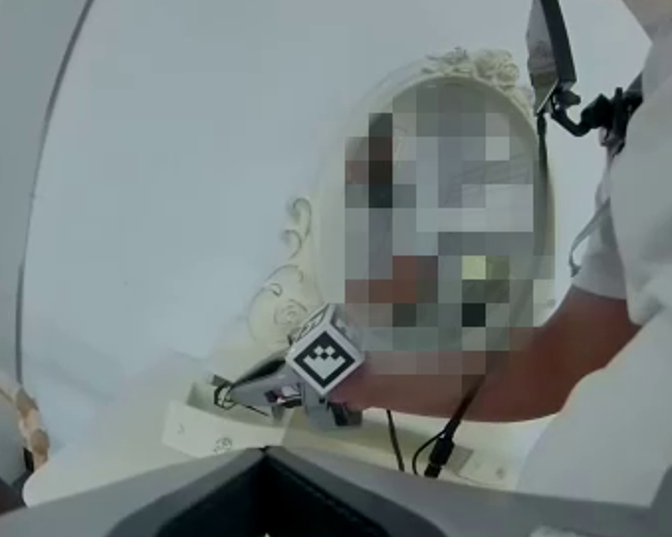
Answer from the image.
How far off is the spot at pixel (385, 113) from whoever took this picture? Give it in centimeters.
Approximately 58.9 cm.

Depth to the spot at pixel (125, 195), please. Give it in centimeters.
Approximately 57.4 cm.

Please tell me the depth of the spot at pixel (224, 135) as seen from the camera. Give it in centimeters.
Approximately 57.2 cm.

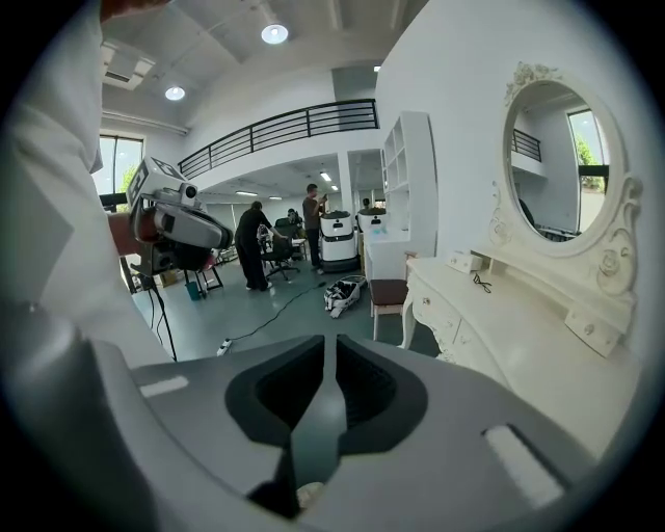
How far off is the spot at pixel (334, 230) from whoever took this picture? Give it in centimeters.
Approximately 261.5 cm.

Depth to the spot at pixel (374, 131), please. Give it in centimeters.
Approximately 270.9 cm.

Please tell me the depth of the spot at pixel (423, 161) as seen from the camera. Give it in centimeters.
Approximately 109.6 cm.

